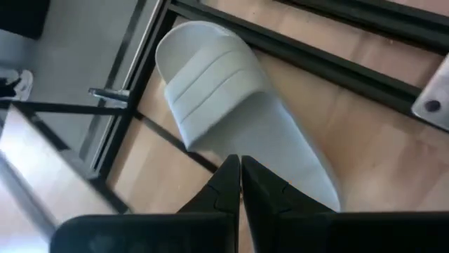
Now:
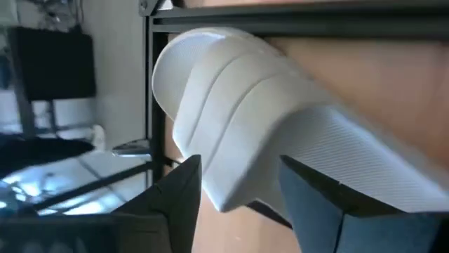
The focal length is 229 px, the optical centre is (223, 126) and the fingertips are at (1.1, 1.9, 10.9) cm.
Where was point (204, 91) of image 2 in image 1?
[205, 64]
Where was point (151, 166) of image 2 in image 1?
[123, 113]
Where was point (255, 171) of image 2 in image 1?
[220, 124]
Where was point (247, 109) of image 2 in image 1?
[231, 84]
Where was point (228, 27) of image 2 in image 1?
[229, 30]
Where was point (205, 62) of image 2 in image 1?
[210, 46]
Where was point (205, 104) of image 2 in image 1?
[202, 73]
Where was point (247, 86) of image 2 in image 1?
[235, 70]
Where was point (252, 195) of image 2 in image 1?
[208, 146]
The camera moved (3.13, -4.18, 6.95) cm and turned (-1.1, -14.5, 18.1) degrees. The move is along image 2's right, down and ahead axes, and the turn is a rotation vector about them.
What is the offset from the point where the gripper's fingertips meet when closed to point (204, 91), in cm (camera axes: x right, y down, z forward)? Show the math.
Match in image 1: (205, 64)
Lens distortion: small
With the camera's turn undone = (205, 64) rotated by (1.1, 14.5, -18.1) degrees = (243, 59)
Disparity in x = 243 - 204 = 39 px
Pixels from centre = 243 - 223 = 20 px
Depth = (focal length * move right - pixels from centre * move ahead) / disparity = (229 * 3.13 - 20 * 6.95) / 39 = (716.77 - 139) / 39 = 577.77 / 39 = 14.8 cm
Right of the camera = (x - centre x) * depth / focal length = (204 - 223) * 14.8 / 229 = -1.2 cm
Down from the camera = (y - centre y) * depth / focal length = (91 - 126) * 14.8 / 229 = -2.3 cm
Offset = (right, down, depth) - fingertips = (-1.2, -2.3, 14.8) - (1.1, 1.9, 10.9) = (-2.3, -4.2, 3.9) cm
Would the fingertips close on that exact spot? no
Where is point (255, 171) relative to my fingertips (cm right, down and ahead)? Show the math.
Match in image 1: (220, 124)
Lens distortion: small
With the camera's turn undone = (220, 124) rotated by (1.1, 14.5, -18.1) degrees = (277, 111)
Disparity in y = 111 - 171 = -60 px
Pixels from centre = 111 - 126 = -15 px
Depth = (focal length * move down - pixels from centre * move ahead) / disparity = (229 * (-4.18) - (-15) * 6.95) / (-60) = (-957.22 - (-104.25)) / (-60) = -852.97 / (-60) = 14.2 cm
Right of the camera = (x - centre x) * depth / focal length = (255 - 223) * 14.2 / 229 = 2.0 cm
Down from the camera = (y - centre y) * depth / focal length = (171 - 126) * 14.2 / 229 = 2.8 cm
Offset = (right, down, depth) - fingertips = (2.0, 2.8, 14.2) - (1.1, 1.9, 10.9) = (0.9, 0.9, 3.3) cm
Would the fingertips close on that exact spot? no
